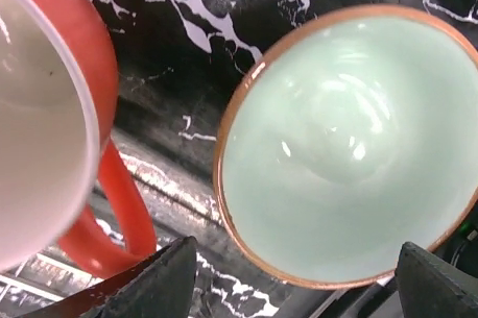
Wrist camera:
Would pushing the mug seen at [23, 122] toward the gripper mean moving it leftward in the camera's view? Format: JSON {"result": "no"}
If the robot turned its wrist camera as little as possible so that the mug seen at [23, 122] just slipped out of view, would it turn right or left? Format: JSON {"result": "right"}
